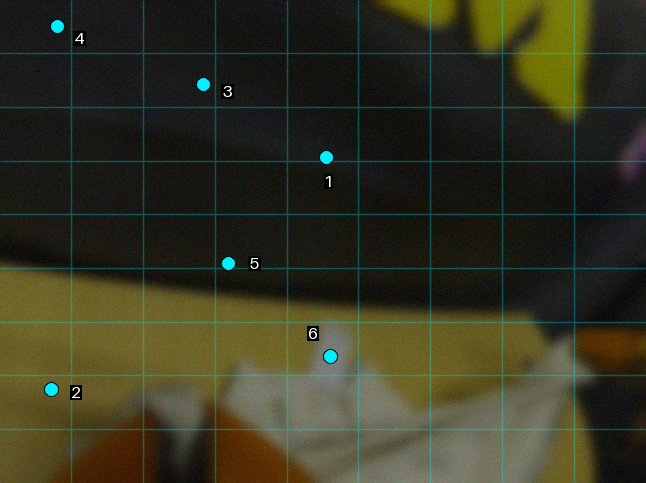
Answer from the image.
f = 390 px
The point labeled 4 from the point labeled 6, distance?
39.9 centimetres
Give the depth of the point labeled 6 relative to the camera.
36.3 centimetres
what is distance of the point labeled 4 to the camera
16.9 centimetres
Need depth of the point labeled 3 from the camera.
24.0 centimetres
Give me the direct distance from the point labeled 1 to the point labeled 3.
12.1 centimetres
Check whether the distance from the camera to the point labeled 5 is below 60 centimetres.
yes
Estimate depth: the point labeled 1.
31.3 centimetres
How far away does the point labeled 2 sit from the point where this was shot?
19.6 centimetres
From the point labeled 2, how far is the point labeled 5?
20.9 centimetres
